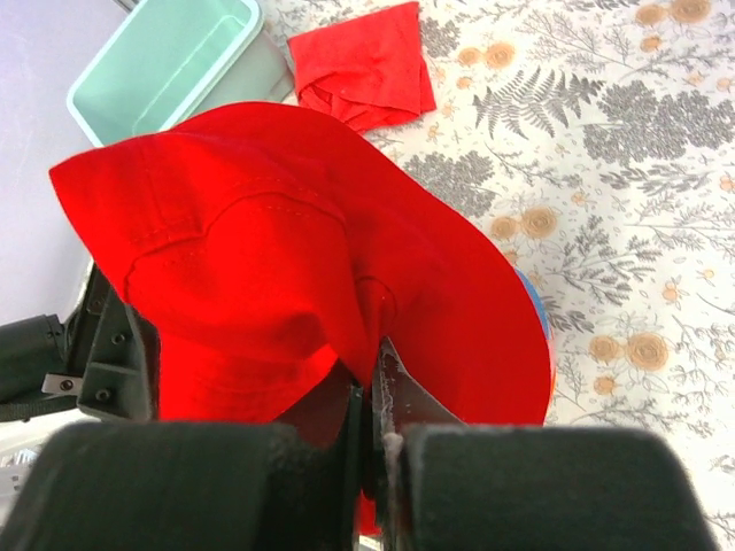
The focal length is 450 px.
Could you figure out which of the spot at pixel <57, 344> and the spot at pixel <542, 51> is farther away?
the spot at pixel <542, 51>
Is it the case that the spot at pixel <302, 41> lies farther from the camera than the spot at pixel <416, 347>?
yes
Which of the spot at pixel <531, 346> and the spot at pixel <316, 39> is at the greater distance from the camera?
the spot at pixel <316, 39>
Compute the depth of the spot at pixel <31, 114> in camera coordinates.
722mm
